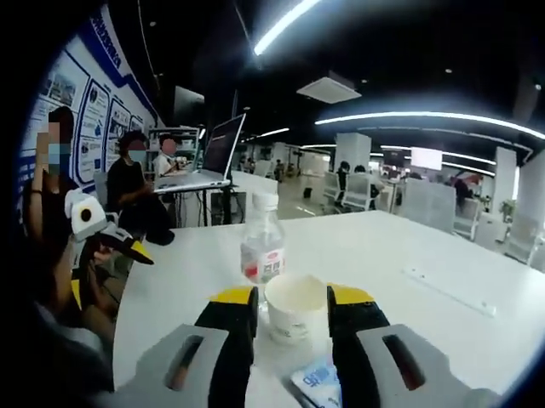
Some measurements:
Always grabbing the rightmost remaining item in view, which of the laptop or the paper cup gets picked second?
The laptop
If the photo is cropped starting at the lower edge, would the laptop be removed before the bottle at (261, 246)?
No
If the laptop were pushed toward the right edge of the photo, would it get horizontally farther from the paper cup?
No
